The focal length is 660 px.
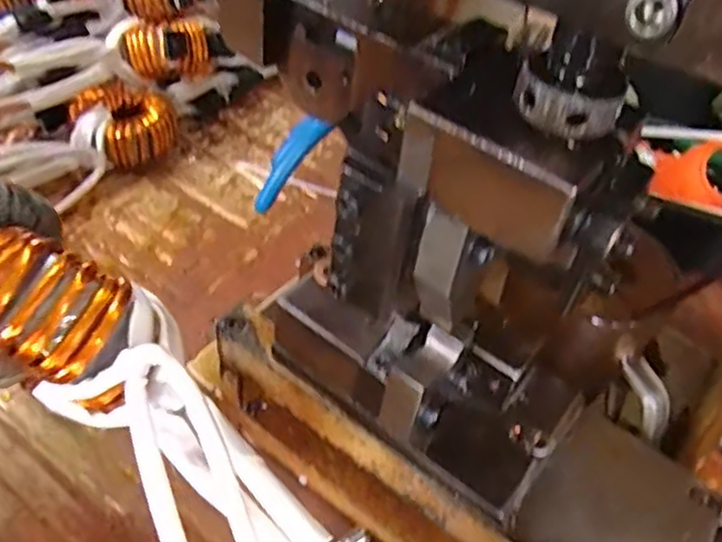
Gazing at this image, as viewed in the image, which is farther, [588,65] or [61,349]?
[61,349]

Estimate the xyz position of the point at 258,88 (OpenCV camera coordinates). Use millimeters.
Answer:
(-98, -173, 630)

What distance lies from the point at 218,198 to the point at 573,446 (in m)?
0.340

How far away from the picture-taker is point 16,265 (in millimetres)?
210

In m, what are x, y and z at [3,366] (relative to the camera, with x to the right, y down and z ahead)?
(-0.119, 0.032, 0.220)

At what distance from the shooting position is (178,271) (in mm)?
477

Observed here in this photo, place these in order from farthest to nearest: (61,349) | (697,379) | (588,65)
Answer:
(697,379) → (61,349) → (588,65)

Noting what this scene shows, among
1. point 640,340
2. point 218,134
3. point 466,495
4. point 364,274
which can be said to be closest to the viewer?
point 364,274

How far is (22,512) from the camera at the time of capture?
348mm

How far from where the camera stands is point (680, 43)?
0.483ft

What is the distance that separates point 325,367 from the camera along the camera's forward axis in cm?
30.8

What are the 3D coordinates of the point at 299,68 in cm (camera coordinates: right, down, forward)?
(-2.5, -8.4, 27.4)

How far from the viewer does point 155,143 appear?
0.536 m

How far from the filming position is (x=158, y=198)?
523 mm

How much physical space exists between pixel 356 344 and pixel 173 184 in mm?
306

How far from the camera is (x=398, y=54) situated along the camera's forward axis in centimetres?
22.7

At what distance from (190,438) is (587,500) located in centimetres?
17.7

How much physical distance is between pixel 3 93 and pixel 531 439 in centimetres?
44.7

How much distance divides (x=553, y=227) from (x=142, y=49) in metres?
0.448

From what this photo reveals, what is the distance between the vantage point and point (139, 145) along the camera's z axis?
0.527 metres

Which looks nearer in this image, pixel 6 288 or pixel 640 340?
pixel 6 288

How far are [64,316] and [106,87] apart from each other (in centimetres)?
37.7

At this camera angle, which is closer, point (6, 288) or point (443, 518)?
point (6, 288)
